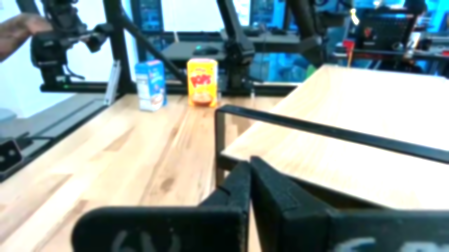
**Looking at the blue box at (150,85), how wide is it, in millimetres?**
78

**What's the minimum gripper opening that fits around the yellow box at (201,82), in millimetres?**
80

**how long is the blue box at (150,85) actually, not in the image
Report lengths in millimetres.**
128

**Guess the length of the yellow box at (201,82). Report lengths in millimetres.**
127

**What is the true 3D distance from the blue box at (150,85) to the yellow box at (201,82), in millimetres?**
134

